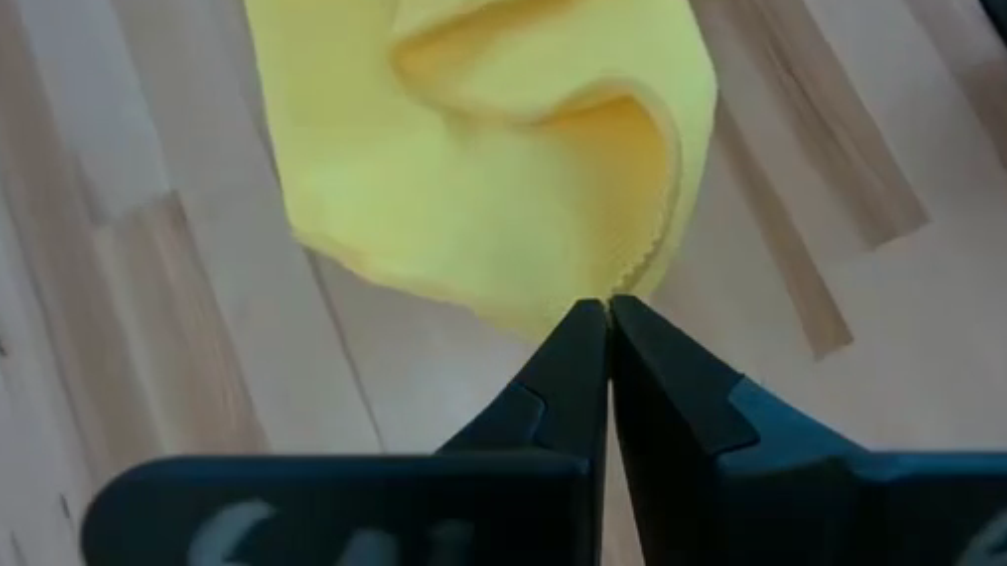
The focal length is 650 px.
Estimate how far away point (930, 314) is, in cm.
22.4
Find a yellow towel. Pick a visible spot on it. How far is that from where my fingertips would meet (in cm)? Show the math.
Where the fingertips would meet: at (604, 327), depth ≈ 11.0 cm
Yellow towel: at (487, 78), depth ≈ 25.2 cm
Forward = object depth - fingertip depth = 25.2 - 11.0 = 14.2 cm
Right of the fingertips ≈ -3.2 cm
Down from the fingertips ≈ -7.2 cm
Total distance = √(forward² + right² + down²) = √(14.2² + (-3.2)² + (-7.2)²) = 16.2 cm
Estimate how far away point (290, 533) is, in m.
0.036
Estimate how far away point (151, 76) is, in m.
0.285
